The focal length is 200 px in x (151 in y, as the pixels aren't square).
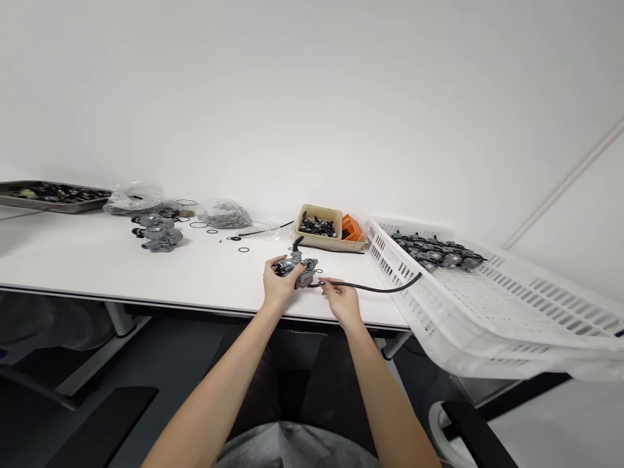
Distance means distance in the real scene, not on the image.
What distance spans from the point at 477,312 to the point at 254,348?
0.524m

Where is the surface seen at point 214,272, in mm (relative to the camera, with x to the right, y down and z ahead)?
(-268, 140, 574)

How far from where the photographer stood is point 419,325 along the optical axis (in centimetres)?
38.3

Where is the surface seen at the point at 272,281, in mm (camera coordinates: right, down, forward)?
(-73, 116, 378)

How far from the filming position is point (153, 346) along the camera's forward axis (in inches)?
39.13

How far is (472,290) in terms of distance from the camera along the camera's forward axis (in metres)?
0.582

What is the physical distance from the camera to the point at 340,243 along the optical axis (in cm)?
66.7

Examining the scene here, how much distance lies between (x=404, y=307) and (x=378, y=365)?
17.7cm

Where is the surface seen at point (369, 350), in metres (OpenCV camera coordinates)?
(0.091, 0.241, 0.314)

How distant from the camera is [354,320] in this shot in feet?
1.148

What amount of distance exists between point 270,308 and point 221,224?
466 millimetres

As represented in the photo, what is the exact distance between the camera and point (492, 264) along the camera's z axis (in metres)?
0.667

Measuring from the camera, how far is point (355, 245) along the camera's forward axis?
0.679 m

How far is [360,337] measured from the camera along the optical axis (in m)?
0.329

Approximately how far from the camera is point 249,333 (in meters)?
0.311

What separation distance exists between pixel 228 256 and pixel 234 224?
19.0 cm

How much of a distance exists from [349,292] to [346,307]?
0.122 ft
